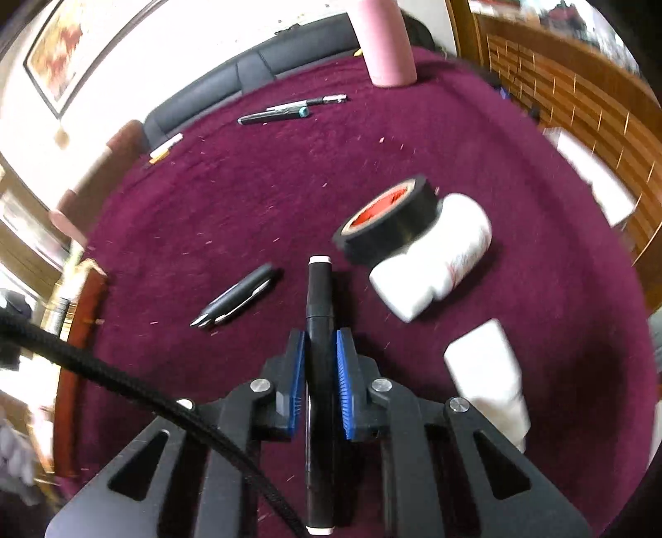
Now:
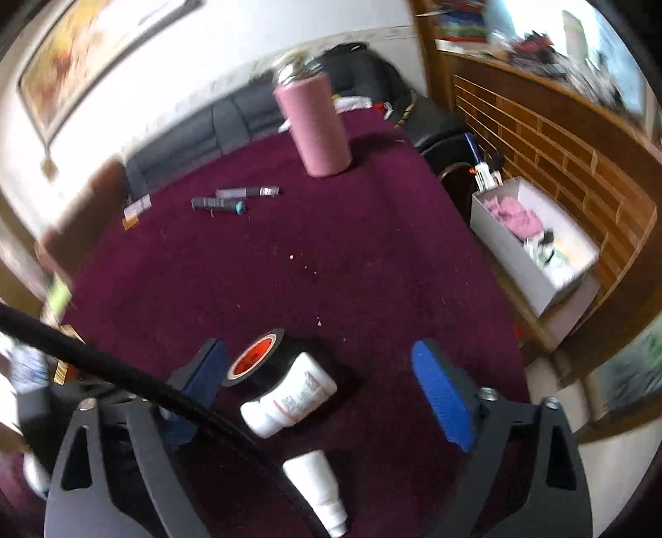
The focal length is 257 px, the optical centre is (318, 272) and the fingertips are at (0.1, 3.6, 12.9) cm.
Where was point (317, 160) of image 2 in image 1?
[387, 70]
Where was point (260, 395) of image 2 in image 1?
[404, 246]
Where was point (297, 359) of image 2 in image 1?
[441, 202]
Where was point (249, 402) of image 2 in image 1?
[388, 259]
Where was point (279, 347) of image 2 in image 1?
[423, 191]
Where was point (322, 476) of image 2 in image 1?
[508, 356]
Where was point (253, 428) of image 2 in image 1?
[391, 305]
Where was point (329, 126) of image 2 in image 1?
[400, 39]
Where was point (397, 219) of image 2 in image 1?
[482, 116]
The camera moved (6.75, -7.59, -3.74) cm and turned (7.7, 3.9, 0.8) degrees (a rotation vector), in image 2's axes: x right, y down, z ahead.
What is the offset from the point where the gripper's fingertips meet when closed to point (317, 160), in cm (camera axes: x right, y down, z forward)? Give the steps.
In image 1: (387, 70)
Lens distortion: too large to triangulate
Depth by eye ≈ 32.2 cm
Right of the camera ≈ -0.1 cm
Down from the camera ≈ -15.1 cm
From the fingertips = (right, down, depth) - fingertips = (-0.1, -15.1, 32.2) - (0.1, 3.6, 12.9) = (-0.2, -18.7, 19.3) cm
Is that point where the fingertips would close? no
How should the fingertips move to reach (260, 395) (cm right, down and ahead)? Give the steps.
In image 1: (404, 246)
Lens distortion: too large to triangulate
Depth by eye ≈ 14.8 cm
Right of the camera ≈ -3.7 cm
Down from the camera ≈ 7.9 cm
From the fingertips = (right, down, depth) - fingertips = (-3.7, 7.9, 14.8) - (0.1, 3.6, 12.9) = (-3.8, 4.3, 1.9) cm
Is that point where the fingertips would close? no
